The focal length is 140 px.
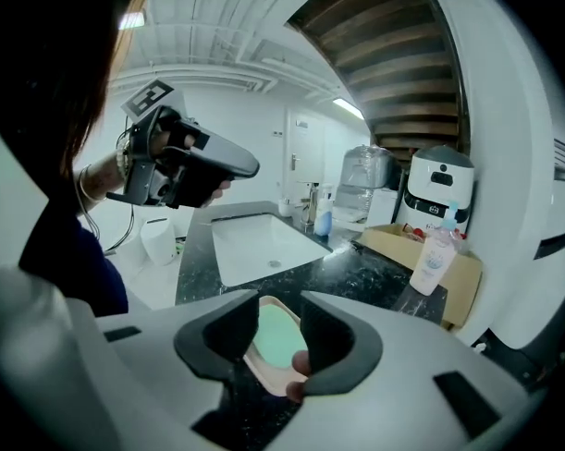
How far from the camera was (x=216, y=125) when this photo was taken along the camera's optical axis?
5.743ft

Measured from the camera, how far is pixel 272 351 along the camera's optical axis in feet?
0.42

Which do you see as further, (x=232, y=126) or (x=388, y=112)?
(x=232, y=126)

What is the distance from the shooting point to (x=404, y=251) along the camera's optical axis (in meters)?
0.49

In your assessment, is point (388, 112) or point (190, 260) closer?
point (190, 260)

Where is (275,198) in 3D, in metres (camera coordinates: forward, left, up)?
(2.679, 0.144, 0.535)

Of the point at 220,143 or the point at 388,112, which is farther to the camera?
the point at 388,112

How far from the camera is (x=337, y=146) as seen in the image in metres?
2.98

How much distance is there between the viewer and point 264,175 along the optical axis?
7.936 feet

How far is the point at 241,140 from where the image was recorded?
6.614 feet

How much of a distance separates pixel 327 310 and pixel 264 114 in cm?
281.2

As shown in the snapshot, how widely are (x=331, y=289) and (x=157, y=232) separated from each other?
68.04 inches

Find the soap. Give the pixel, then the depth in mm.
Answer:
(277,339), 142 mm

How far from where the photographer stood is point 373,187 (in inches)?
49.04

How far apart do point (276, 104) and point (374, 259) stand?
2.88 metres

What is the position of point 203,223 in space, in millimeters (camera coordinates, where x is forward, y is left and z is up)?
(523, 321, 9)

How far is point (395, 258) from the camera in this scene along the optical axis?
517 mm

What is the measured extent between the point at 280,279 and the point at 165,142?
0.927 ft
